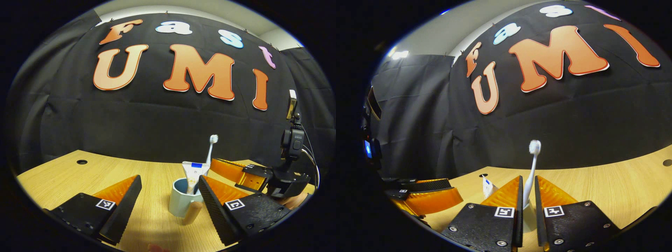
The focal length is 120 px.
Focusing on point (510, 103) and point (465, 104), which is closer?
point (510, 103)

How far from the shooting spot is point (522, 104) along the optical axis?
1.512ft

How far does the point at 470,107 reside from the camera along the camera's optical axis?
753mm

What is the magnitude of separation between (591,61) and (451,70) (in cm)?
120.7

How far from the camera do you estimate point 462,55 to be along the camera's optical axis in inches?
33.63

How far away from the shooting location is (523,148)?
504 millimetres

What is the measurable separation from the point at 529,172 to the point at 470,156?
1.492 ft

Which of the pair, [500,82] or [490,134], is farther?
[490,134]

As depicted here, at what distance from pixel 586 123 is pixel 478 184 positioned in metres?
0.539

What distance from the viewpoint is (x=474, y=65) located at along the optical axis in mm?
704

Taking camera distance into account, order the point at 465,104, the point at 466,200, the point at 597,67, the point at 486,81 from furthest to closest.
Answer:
1. the point at 465,104
2. the point at 486,81
3. the point at 466,200
4. the point at 597,67

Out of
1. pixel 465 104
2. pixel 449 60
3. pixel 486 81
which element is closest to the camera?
pixel 486 81

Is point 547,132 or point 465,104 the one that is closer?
point 547,132

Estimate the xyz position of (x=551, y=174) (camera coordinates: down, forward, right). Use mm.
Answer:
(226, 383, 185)

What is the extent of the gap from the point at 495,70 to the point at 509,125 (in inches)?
13.67

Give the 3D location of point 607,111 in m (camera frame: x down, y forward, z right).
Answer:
(-0.060, 0.239, 0.321)

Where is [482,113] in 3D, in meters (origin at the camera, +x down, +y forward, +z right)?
(-0.084, 0.661, -0.128)

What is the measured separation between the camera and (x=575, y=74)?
284 millimetres

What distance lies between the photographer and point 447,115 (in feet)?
2.991

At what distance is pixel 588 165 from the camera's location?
1.030ft

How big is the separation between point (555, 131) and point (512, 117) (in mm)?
207

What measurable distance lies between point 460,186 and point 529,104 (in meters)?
0.545

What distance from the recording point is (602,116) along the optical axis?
0.841ft
